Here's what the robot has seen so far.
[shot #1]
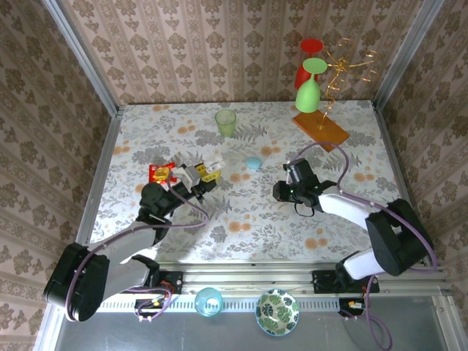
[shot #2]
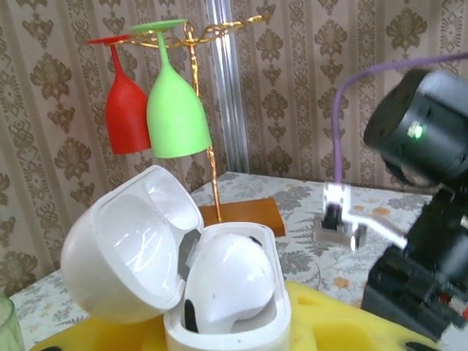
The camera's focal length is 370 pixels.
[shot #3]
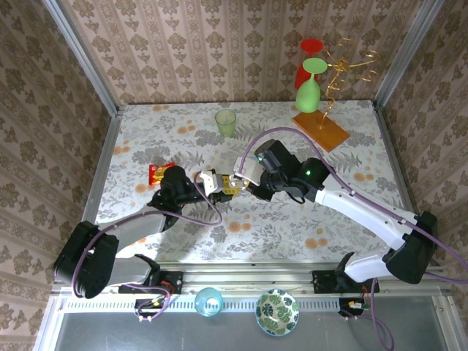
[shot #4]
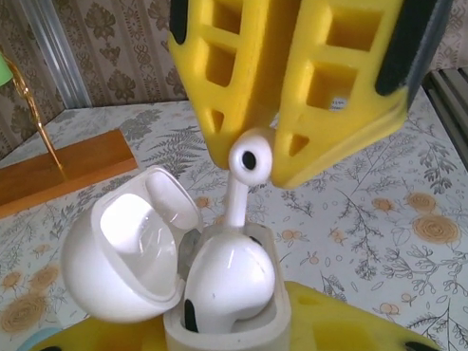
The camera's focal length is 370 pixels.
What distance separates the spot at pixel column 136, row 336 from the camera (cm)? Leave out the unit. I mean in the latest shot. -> 6.7
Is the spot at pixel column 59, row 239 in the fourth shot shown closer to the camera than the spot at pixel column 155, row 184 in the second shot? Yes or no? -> no
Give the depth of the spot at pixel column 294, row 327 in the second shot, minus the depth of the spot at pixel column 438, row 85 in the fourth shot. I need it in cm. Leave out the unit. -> -53.6
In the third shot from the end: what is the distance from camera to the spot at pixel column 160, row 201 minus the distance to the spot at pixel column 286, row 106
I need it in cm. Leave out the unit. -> -75.9
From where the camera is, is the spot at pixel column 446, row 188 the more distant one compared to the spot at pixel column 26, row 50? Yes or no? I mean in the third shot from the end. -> no
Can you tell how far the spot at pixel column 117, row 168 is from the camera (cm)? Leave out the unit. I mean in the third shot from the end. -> 68.8
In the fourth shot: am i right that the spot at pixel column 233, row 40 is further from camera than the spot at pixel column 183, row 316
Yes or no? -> yes
